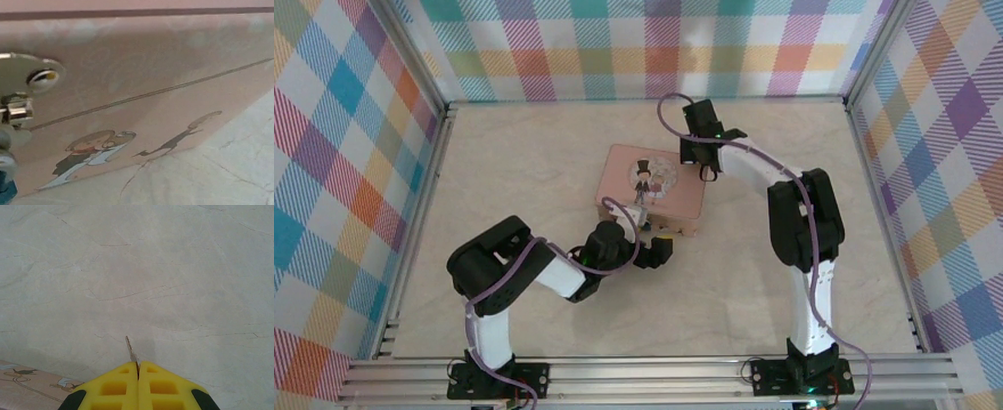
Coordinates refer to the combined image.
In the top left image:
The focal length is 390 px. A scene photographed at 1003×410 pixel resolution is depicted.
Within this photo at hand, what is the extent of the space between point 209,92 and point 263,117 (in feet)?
0.364

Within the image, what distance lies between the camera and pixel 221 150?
183 millimetres

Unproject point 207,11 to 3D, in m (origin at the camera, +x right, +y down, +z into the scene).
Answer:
(0.013, -0.017, 0.075)

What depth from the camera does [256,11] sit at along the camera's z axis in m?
0.083

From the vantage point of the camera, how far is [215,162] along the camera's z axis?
177mm

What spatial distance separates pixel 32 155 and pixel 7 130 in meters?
0.025

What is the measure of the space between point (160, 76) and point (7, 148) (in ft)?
0.117

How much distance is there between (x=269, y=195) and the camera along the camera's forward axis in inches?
7.13

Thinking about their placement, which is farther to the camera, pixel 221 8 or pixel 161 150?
pixel 161 150

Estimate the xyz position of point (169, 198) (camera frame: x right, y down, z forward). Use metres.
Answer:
(0.012, 0.037, 0.153)

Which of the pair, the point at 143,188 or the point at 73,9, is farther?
the point at 143,188

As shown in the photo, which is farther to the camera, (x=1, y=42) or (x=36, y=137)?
(x=36, y=137)

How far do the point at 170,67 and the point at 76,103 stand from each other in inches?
0.84

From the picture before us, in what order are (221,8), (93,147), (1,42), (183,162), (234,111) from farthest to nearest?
(183,162) > (234,111) > (93,147) > (221,8) > (1,42)

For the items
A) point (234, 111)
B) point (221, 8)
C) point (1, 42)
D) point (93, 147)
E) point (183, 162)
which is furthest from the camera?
point (183, 162)

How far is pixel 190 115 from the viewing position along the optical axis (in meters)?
0.123

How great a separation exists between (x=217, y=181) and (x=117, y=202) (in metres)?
0.050

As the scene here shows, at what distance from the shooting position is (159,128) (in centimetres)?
12.2

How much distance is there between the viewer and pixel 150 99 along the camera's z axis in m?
0.095

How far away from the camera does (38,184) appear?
11.9 centimetres

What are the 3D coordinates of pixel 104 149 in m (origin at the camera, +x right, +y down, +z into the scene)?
(-0.010, 0.014, 0.116)

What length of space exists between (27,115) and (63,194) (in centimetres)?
7.3

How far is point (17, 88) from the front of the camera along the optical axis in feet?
0.197
